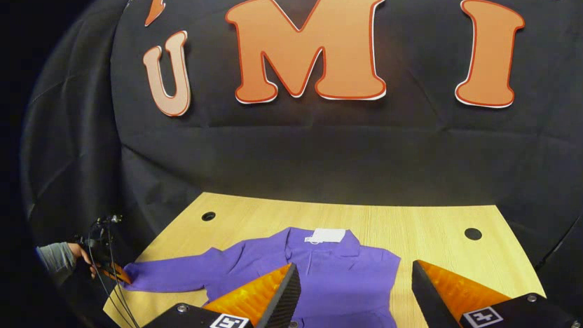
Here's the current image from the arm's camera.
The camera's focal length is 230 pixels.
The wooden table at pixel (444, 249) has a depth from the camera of 422 mm.
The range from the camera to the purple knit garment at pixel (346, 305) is 335 mm.
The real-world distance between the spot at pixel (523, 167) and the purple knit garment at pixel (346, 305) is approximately 631 mm.
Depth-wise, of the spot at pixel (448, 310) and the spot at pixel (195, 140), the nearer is the spot at pixel (448, 310).
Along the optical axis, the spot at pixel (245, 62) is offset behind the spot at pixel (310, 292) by 90 mm.
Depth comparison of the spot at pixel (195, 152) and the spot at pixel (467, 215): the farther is the spot at pixel (195, 152).
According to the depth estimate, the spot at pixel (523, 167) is 379 mm from the camera.
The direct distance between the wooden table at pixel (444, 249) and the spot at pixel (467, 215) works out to 194 mm.
